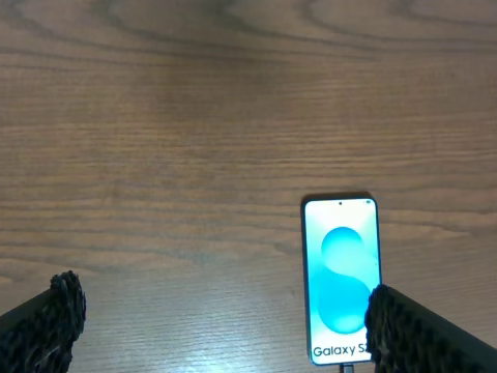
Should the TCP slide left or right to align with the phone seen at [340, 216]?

right

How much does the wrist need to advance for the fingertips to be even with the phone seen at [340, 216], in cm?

20.9

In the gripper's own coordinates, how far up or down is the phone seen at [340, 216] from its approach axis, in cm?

9.6 down

